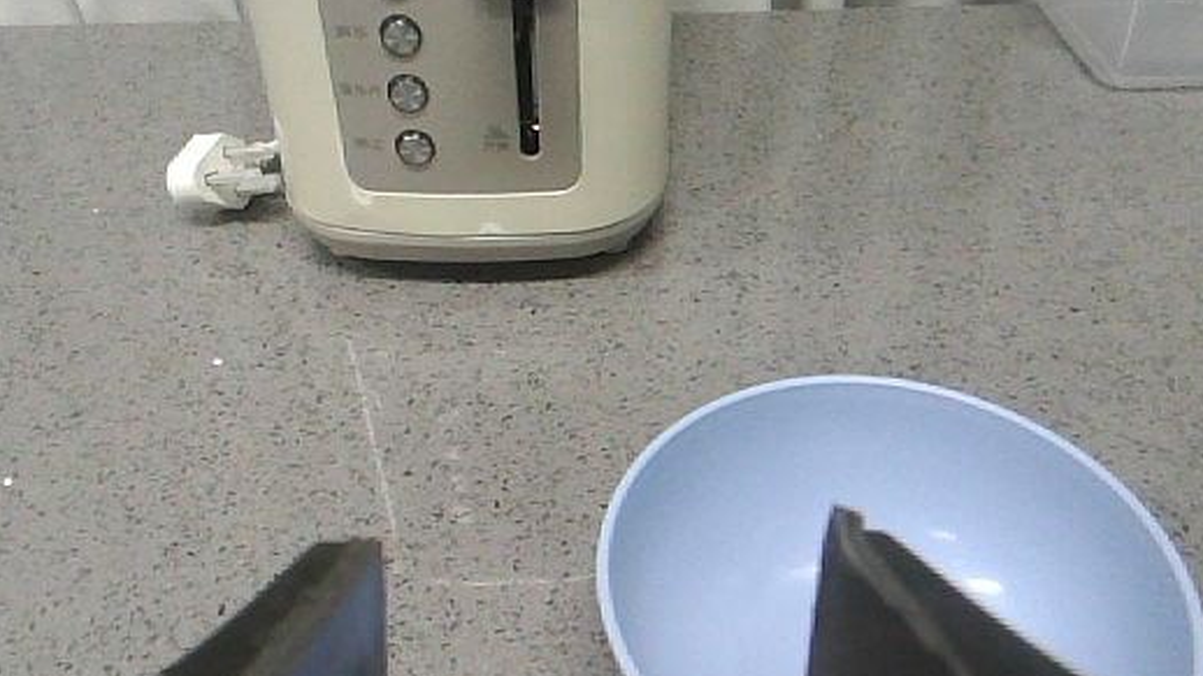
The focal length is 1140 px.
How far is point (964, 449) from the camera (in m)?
0.307
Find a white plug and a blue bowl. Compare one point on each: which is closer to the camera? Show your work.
White plug: at (214, 173), depth ~ 46.0 cm
Blue bowl: at (716, 521), depth ~ 30.8 cm
Compare the depths: 30.8 < 46.0
Answer: blue bowl
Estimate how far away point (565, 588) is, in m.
0.327
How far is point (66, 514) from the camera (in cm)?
35.2
